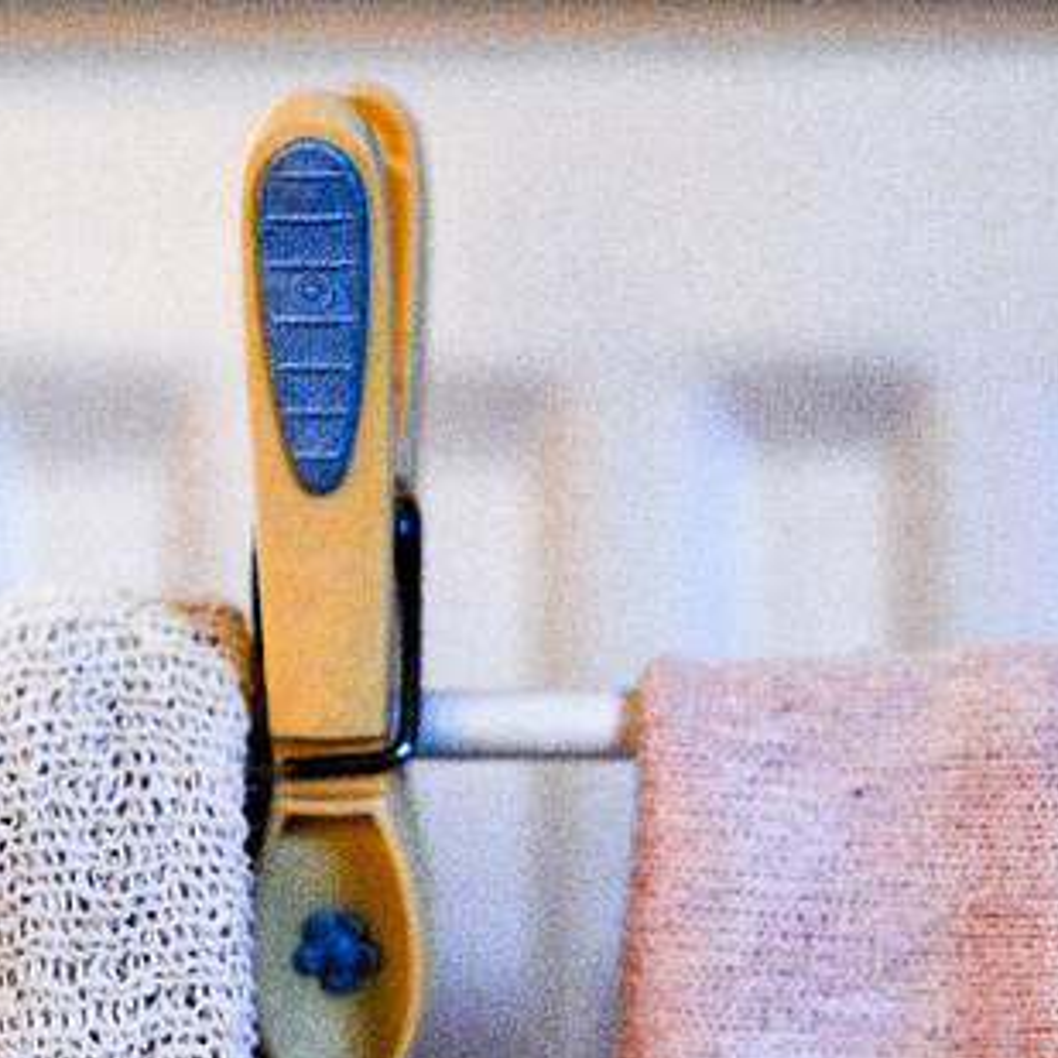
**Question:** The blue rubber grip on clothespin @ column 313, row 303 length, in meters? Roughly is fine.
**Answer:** about 0.03 m

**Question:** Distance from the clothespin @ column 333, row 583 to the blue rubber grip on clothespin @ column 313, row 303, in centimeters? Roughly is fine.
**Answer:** about 2 cm

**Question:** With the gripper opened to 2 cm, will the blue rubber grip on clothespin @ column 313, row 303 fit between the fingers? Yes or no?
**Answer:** yes

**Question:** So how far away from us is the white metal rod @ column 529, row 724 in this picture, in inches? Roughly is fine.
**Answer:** about 7 in

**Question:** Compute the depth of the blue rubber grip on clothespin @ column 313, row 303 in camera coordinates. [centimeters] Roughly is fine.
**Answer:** about 17 cm

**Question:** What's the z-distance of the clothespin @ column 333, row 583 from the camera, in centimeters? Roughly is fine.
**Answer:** about 17 cm

